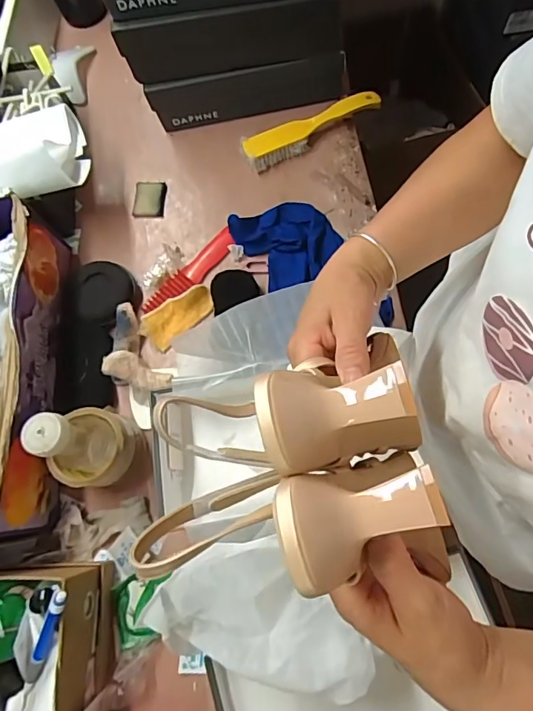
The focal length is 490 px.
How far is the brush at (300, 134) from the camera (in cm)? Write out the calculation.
Edge pixels: (247, 158), (378, 94)
Actual size parallel to the image plane ≈ 22.7 cm
Size in the image = sqrt((378 - 247)^2 + (158 - 94)^2) = 146 px
Distance = focal length * actual size / size in the image = 490 * 22.7 / 146 = 76.2 cm
